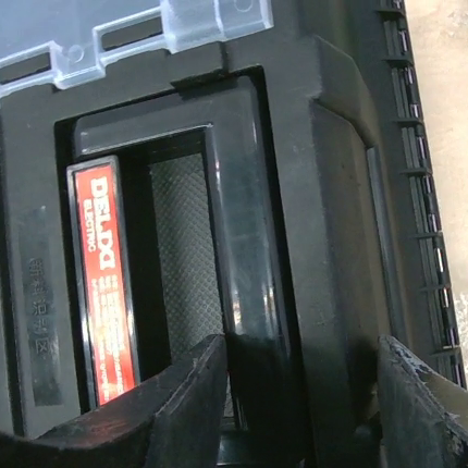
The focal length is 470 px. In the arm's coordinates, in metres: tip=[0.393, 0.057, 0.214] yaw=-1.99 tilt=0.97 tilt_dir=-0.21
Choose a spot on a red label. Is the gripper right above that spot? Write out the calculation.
Red label: at (97, 195)
Spot straight below the gripper: (293, 348)
Offset right in the image ≈ -0.064 m
Offset up in the image ≈ 0.050 m
Image right, in the arm's axes = (cos(yaw), sin(yaw)) = (cos(-1.99), sin(-1.99)) = (-0.407, -0.913)
Image up, in the arm's axes = (-sin(yaw), cos(yaw)) = (0.913, -0.407)
Move = offset right * image right + offset up * image up = -0.064 * (-0.407, -0.913) + 0.050 * (0.913, -0.407) = (0.072, 0.038) m
New position = tip + move = (0.393, 0.057) + (0.072, 0.038) = (0.465, 0.095) m
Distance to move = sqrt(0.072^2 + 0.038^2) = 0.081 m
Lined up (within 0.02 m)? 0.081 >= 0.02, so no
